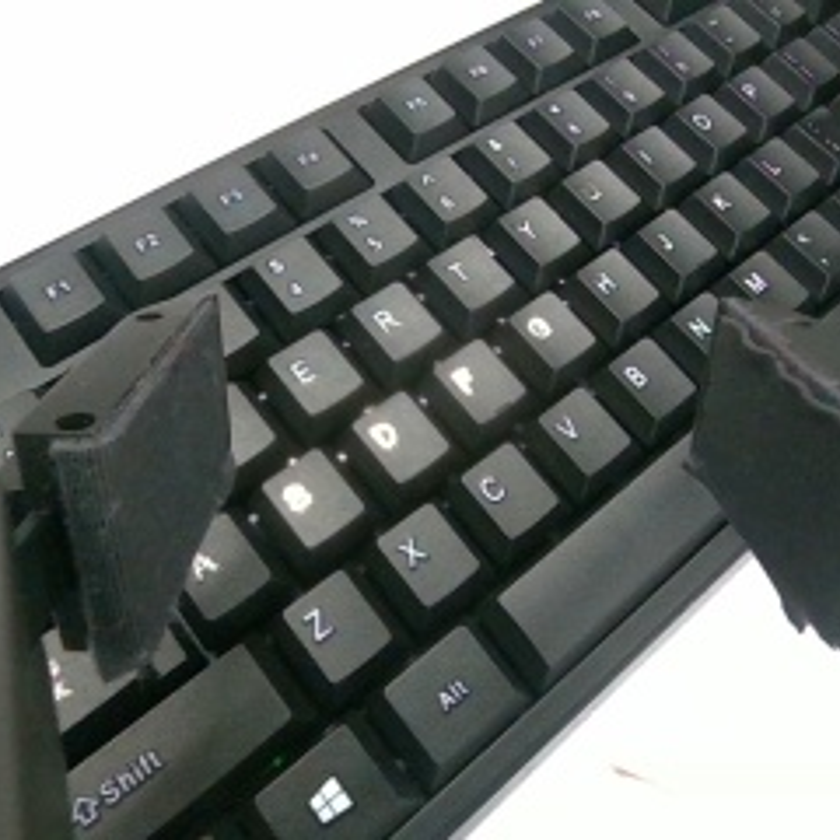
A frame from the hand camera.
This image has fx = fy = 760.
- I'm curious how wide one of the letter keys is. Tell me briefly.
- Around 1.5 centimeters, I'd say.
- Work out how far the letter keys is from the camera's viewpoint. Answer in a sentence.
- The camera is 14.0 centimeters from the letter keys.
